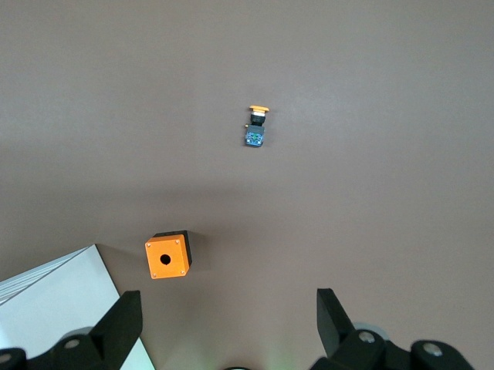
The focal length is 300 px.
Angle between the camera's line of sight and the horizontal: 81 deg
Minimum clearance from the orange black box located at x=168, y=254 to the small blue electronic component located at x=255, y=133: 220 mm
